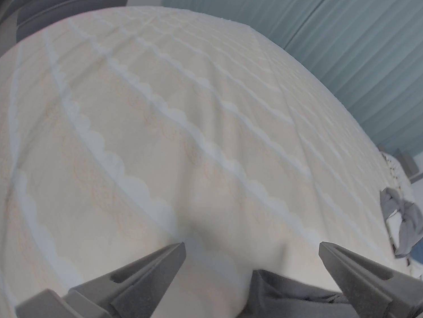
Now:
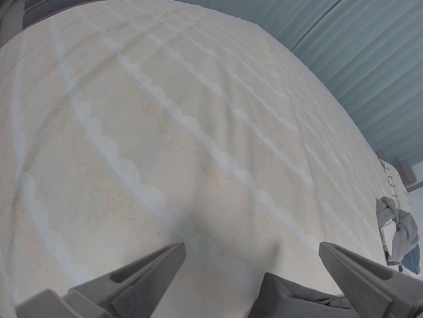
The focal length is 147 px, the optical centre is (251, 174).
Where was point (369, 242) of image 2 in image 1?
[375, 235]
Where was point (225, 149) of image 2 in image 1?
[213, 140]
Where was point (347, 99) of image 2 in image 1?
[344, 93]
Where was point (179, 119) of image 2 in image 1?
[165, 112]
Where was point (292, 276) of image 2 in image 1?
[291, 271]
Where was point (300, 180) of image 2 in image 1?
[295, 169]
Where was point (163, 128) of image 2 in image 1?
[149, 121]
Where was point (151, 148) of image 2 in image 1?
[137, 140]
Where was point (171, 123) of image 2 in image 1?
[157, 117]
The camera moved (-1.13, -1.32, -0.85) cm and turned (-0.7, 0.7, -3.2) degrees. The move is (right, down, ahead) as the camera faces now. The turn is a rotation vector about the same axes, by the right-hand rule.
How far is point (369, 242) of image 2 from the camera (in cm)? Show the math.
Same point in image 1: (375, 235)
Lens distortion: too large to triangulate
Depth ≈ 27.9 cm
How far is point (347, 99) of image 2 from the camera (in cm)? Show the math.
Same point in image 1: (344, 93)
Lens distortion: too large to triangulate
Depth ≈ 108.6 cm
